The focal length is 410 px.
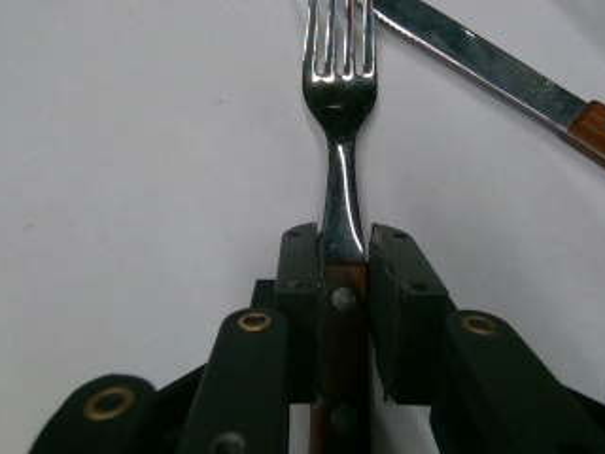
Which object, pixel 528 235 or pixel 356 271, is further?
pixel 528 235

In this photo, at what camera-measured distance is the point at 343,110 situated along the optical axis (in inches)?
4.83

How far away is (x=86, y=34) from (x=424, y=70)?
119 mm

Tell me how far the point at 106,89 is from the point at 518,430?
0.144 m

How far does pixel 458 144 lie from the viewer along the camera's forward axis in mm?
125

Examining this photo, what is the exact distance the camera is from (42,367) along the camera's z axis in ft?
0.344

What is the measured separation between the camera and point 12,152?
0.421 feet

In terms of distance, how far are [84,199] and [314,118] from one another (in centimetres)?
7.4

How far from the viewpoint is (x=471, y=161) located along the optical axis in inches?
4.84

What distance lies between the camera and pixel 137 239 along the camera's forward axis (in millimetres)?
117

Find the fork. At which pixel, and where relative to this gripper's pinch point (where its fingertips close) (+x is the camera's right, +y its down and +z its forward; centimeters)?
(341,97), offset (0.3, -4.7, 0.9)

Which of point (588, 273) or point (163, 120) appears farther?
point (163, 120)

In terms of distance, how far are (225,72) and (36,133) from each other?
6.4 cm

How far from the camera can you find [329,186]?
0.381ft

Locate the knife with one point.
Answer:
[553,99]

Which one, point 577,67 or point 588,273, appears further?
point 577,67

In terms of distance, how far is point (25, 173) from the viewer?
0.411ft

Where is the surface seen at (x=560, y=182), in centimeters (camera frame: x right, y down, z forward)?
(7.6, -1.3, 12.0)

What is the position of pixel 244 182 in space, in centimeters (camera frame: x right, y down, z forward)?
(-1.7, -1.3, 12.2)
